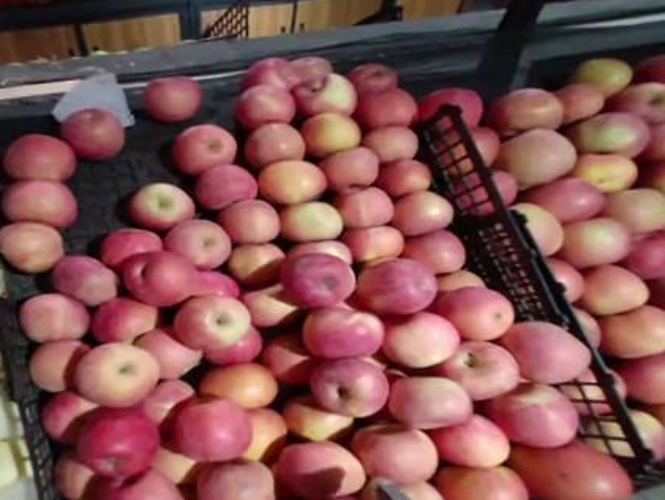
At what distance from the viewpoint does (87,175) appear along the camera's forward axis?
571mm

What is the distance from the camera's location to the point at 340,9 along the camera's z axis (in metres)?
3.275

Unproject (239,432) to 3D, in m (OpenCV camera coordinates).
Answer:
(-0.081, 0.218, 0.430)

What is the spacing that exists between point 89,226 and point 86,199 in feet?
0.147

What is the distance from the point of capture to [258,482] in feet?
1.393

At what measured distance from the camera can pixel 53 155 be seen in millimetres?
514

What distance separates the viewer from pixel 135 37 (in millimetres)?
2775

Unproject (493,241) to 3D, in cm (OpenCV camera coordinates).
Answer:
(17.7, -1.0, 67.0)

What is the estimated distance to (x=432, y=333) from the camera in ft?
1.737

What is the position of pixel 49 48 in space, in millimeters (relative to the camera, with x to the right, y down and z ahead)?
(-1415, -1365, 2379)

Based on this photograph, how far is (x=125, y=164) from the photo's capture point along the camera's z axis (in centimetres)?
60.9

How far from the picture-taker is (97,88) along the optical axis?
629mm

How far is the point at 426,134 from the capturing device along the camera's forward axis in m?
0.703
